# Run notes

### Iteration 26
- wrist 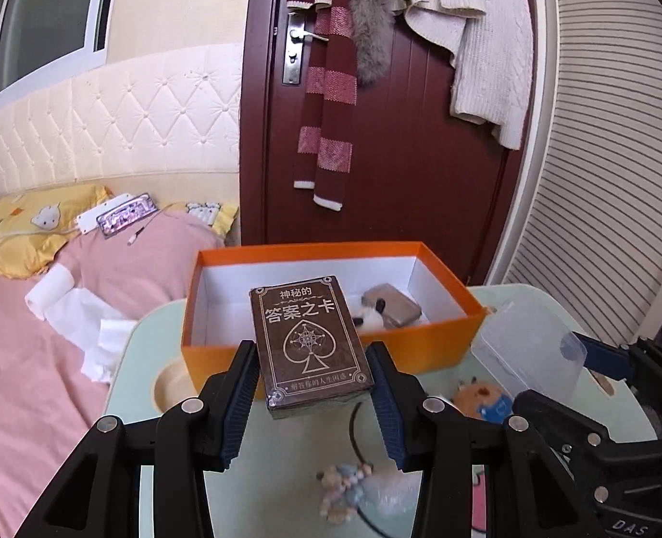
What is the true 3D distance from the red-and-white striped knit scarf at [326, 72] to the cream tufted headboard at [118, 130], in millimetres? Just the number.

561

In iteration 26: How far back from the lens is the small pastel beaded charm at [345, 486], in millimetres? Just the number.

148


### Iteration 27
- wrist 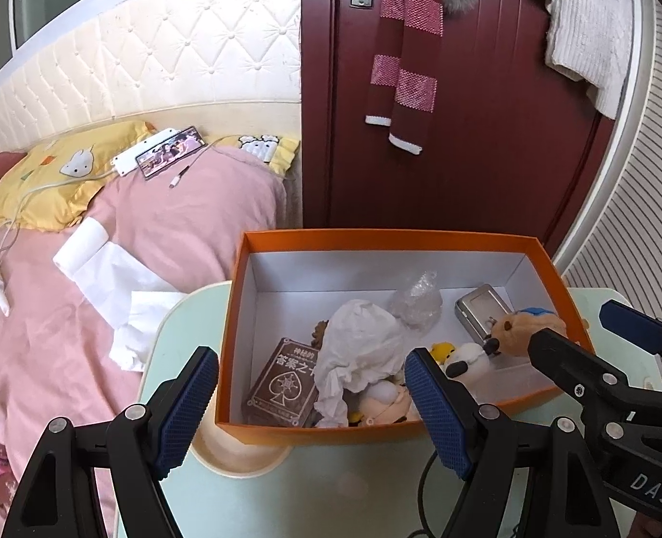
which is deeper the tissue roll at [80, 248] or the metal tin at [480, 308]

tissue roll

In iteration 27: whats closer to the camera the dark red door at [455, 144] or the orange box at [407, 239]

orange box

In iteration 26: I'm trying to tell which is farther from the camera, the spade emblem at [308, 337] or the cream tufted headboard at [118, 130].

cream tufted headboard

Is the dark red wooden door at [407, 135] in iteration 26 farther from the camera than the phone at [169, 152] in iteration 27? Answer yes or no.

yes

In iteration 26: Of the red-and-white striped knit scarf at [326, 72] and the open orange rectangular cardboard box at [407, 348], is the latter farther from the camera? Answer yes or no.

no

